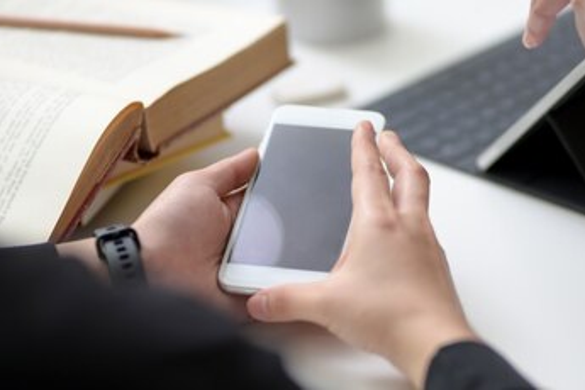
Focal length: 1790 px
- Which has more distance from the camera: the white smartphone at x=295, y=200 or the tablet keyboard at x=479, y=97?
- The tablet keyboard
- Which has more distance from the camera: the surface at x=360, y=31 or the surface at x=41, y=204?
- The surface at x=360, y=31
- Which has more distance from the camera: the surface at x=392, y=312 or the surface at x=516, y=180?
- The surface at x=516, y=180
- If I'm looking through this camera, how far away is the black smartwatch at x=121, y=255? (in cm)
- Approximately 106.6 centimetres
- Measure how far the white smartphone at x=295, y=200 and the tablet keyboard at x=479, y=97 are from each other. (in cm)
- Approximately 24.7 centimetres
